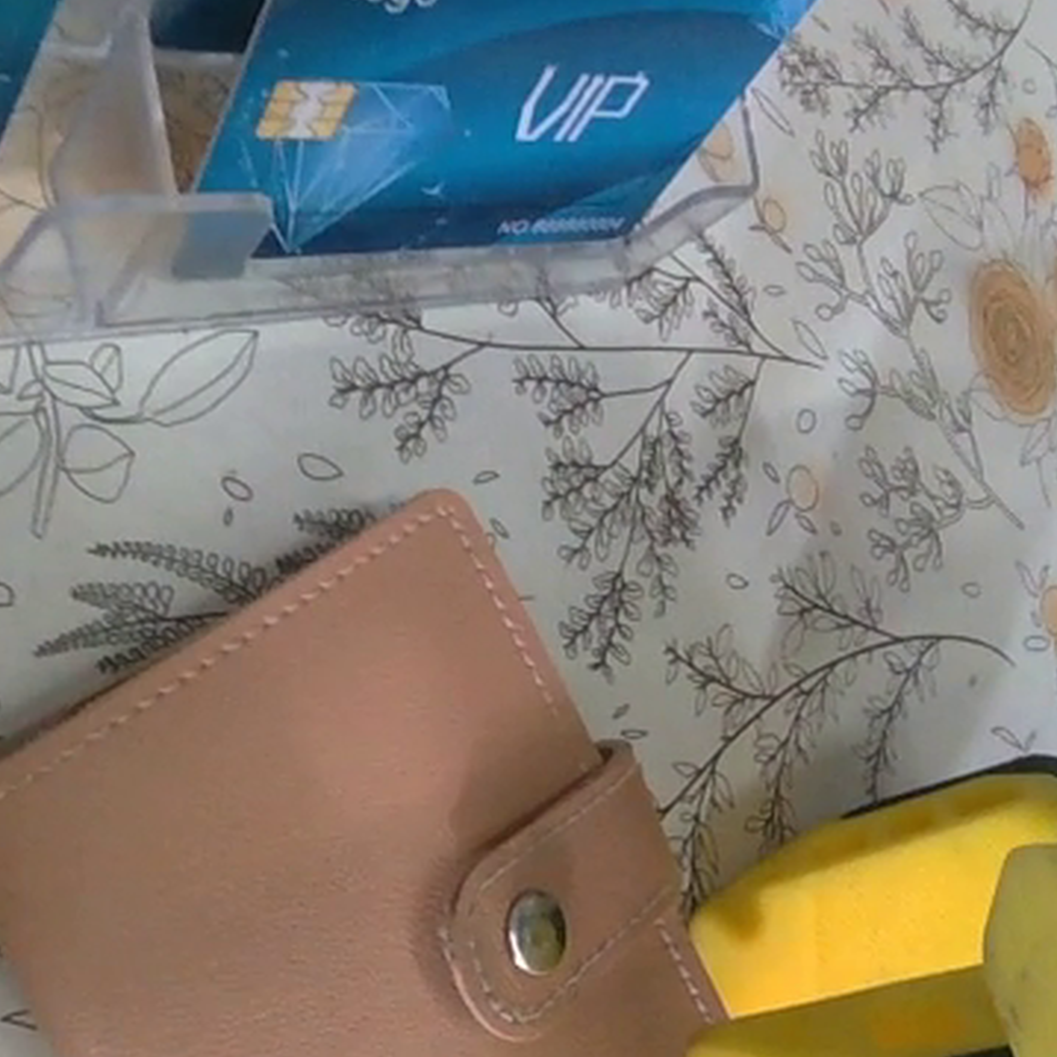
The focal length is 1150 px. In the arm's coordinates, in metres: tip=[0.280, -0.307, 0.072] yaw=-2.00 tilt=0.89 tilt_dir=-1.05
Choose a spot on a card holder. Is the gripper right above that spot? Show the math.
Card holder: at (295, 908)
Going straight down, the gripper lands at: (213, 881)
Error right in the picture ~ 0.009 m
Error up in the picture ~ -0.003 m
Picture right, in the arm's axes = (cos(yaw), sin(yaw)) = (cos(-2.00), sin(-2.00)) = (-0.416, -0.909)
Picture up, in the arm's axes = (-sin(yaw), cos(yaw)) = (0.909, -0.416)
Move = error right * picture right + error up * picture up = 0.009 * (-0.416, -0.909) + (-0.003) * (0.909, -0.416) = (-0.006, -0.007) m
New position = tip + move = (0.280, -0.307) + (-0.006, -0.007) = (0.274, -0.314) m
Distance to move = sqrt((-0.006)**2 + (-0.007)**2) = 0.009 m
Lined up (within 0.02 m)? 0.009 < 0.02, so yes
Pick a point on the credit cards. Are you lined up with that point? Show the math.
Credit cards: at (531, 83)
Going straight down, the gripper lands at: (213, 881)
Error right in the picture ~ 0.032 m
Error up in the picture ~ 0.097 m
Picture right, in the arm's axes = (cos(yaw), sin(yaw)) = (cos(-2.00), sin(-2.00)) = (-0.416, -0.909)
Picture up, in the arm's axes = (-sin(yaw), cos(yaw)) = (0.909, -0.416)
Move = error right * picture right + error up * picture up = 0.032 * (-0.416, -0.909) + 0.097 * (0.909, -0.416) = (0.075, -0.069) m
New position = tip + move = (0.280, -0.307) + (0.075, -0.069) = (0.355, -0.376) m
Distance to move = sqrt(0.075**2 + (-0.069)**2) = 0.102 m
Lined up (within 0.02 m)? 0.102 >= 0.02, so no
